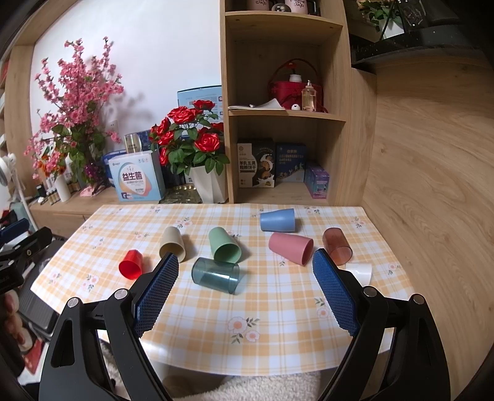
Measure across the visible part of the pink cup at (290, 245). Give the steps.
Physical size ~ 6.3 cm
Endpoints: (287, 259), (293, 234)
Apparent size = sqrt((293 - 287)**2 + (259 - 234)**2) = 26 px
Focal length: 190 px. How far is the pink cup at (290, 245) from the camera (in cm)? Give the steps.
Distance from the camera = focal length * physical size / apparent size = 190 * 6.3 / 26 = 46.0 cm
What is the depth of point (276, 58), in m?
0.717
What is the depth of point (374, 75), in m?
0.442
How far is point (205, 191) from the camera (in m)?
0.758
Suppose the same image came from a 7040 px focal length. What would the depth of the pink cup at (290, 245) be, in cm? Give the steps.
Distance from the camera = focal length * physical size / apparent size = 7040 * 6.3 / 26 = 1705.8 cm
